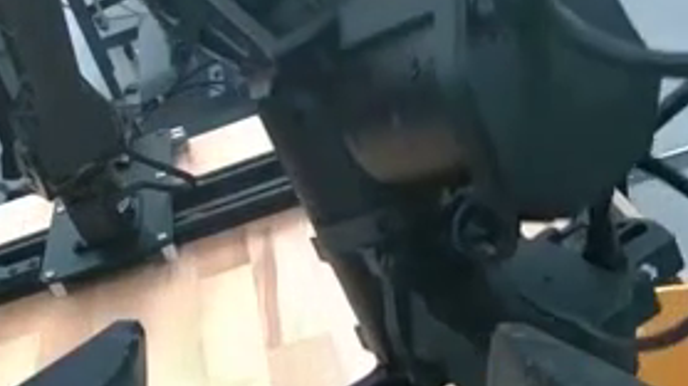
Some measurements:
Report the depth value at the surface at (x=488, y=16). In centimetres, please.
20.6 centimetres

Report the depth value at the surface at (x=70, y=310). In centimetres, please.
67.7 centimetres

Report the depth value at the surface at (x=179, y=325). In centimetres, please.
62.5 centimetres

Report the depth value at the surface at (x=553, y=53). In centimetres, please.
21.2 centimetres

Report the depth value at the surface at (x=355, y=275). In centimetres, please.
29.4 centimetres

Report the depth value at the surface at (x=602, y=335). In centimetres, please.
24.9 centimetres

